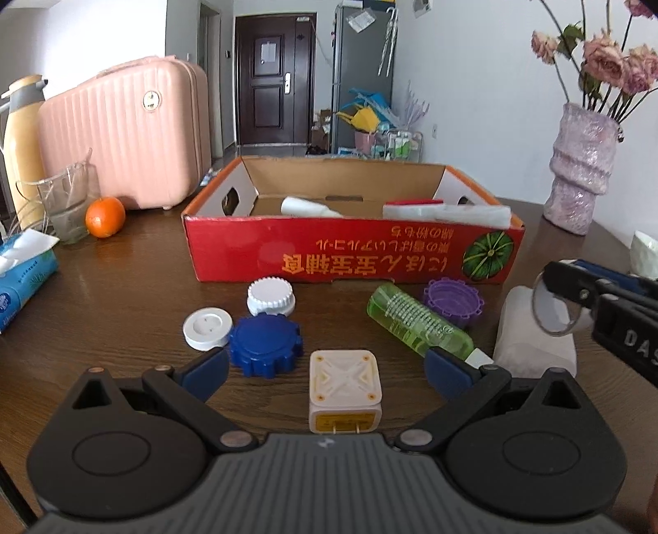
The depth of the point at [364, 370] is 16.9 cm.
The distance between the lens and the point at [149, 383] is 7.8 cm.
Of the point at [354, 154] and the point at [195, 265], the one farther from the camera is the point at [354, 154].
